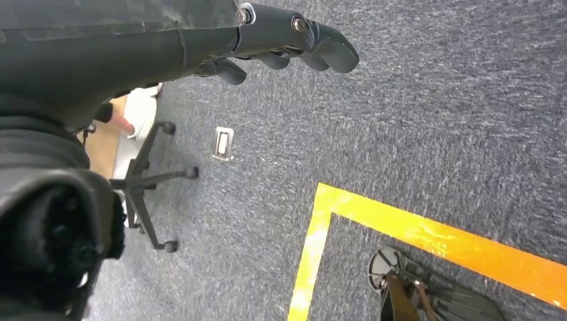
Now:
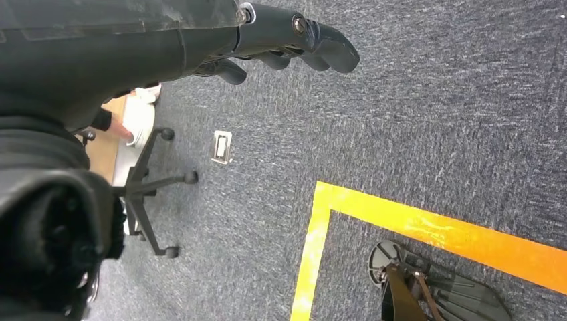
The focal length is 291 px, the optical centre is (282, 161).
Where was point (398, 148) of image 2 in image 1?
[403, 153]
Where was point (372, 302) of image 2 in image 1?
[370, 307]
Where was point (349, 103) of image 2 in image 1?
[354, 106]
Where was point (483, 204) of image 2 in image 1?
[487, 215]
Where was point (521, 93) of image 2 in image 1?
[532, 104]
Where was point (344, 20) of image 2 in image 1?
[352, 20]
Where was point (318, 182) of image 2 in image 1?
[320, 184]
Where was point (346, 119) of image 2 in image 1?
[350, 121]
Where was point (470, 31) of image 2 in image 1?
[481, 37]
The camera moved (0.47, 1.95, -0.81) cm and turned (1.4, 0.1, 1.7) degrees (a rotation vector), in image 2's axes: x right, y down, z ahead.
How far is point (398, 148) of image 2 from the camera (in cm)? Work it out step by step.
In image 1: (403, 153)
Lens distortion: small
Corrected for the turn = (403, 153) rotated by (-1.4, -0.1, -1.7) degrees = (402, 157)
Shift in y = 157 − 148 = 9 px, too small to triangulate
Depth by eye ≈ 60.2 cm
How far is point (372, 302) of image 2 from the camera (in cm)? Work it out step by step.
In image 1: (370, 307)
Lens distortion: small
Corrected for the turn = (370, 307) rotated by (-1.4, -0.1, -1.7) degrees = (375, 313)
Shift in y = 313 − 302 = 11 px
Pixels from centre = 313 − 161 = 152 px
Depth = (focal length × move down − pixels from centre × move ahead) ÷ shift = (291 × 1.95 − 152 × (-0.81)) ÷ 11 = (567.45 − (-123.12)) ÷ 11 = 690.57 ÷ 11 = 62.8 cm
